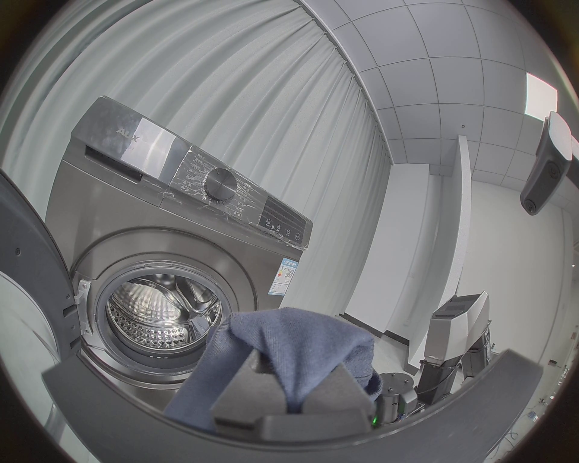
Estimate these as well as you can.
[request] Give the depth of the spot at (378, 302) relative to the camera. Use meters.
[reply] 2.007 meters
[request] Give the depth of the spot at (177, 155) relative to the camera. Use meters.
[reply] 0.212 meters
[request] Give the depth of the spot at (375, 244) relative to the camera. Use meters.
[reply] 2.308 meters
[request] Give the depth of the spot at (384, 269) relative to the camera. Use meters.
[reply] 2.122 meters
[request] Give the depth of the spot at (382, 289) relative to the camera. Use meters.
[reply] 2.035 meters
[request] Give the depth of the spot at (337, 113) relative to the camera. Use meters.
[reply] 1.252 meters
